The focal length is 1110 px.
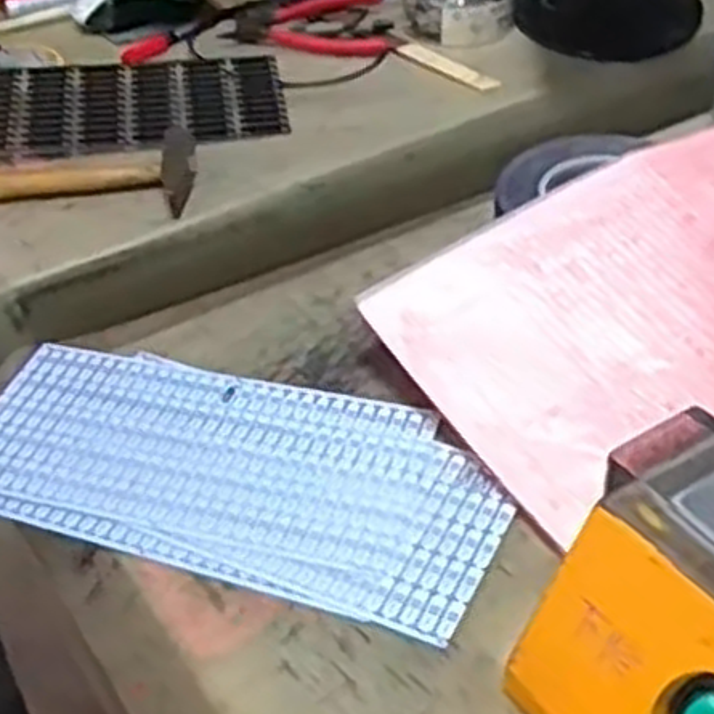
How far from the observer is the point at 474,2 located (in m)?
0.941

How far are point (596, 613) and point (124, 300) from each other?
0.435m

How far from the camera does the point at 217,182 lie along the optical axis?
77.9cm

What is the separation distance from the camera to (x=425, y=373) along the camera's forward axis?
58.5 cm

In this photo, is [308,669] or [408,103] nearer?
[308,669]

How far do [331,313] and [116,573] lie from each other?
0.698 ft

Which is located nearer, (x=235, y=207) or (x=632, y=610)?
(x=632, y=610)

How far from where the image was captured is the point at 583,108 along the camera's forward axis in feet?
2.979

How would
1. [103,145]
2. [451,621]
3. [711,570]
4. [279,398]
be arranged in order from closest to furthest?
1. [711,570]
2. [451,621]
3. [279,398]
4. [103,145]

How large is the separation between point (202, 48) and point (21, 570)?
56.3 cm

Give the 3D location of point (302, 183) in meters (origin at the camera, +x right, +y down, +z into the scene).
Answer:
(-0.039, -0.124, 0.794)

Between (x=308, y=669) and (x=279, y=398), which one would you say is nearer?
(x=308, y=669)

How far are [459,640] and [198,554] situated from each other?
0.128 metres

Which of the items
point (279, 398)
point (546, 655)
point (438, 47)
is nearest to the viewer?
point (546, 655)

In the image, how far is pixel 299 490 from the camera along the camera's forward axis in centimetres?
55.1

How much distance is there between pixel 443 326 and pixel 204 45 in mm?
485

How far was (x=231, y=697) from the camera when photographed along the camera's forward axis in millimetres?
462

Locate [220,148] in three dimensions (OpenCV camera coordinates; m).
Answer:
(-0.102, -0.156, 0.830)

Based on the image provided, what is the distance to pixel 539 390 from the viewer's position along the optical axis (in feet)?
1.842

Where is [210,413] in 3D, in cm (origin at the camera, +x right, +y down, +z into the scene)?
(-7.8, 3.0, 59.5)

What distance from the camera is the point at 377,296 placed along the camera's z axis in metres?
0.610

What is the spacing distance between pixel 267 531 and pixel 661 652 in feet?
0.661

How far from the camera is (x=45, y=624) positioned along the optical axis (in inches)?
46.98
